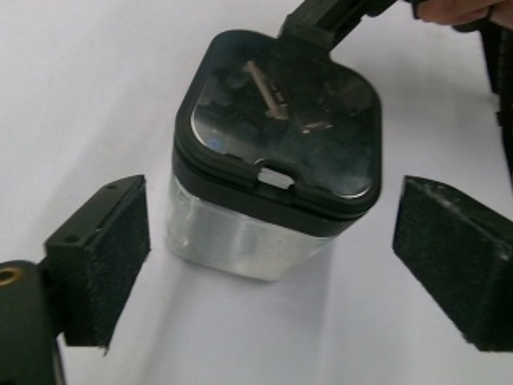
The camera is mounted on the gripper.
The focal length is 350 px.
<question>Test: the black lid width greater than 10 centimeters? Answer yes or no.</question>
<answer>no</answer>
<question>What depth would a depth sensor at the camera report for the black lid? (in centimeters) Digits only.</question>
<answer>11.8</answer>
